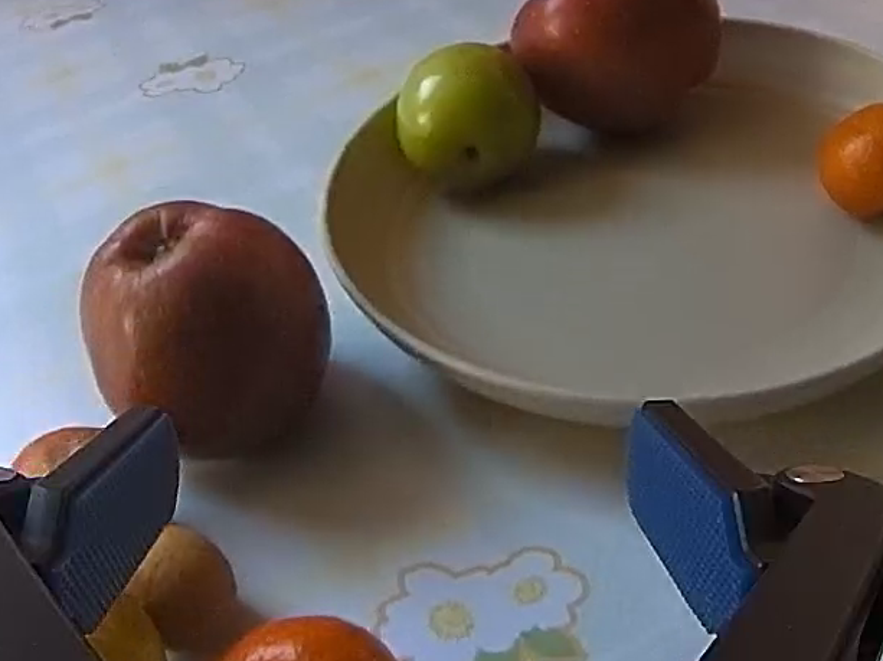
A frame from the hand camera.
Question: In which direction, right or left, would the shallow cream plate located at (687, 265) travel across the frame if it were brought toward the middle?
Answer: Left.

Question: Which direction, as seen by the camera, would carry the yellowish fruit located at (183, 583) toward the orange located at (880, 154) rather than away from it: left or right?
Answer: Right.

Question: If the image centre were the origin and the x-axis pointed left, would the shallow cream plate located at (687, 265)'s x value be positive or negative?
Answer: Negative.

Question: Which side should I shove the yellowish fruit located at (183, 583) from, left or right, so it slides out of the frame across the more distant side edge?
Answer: Left.

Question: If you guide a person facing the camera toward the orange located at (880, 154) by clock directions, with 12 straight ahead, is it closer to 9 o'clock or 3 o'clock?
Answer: 9 o'clock.

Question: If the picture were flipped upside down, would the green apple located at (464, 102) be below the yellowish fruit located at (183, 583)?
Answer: Yes.

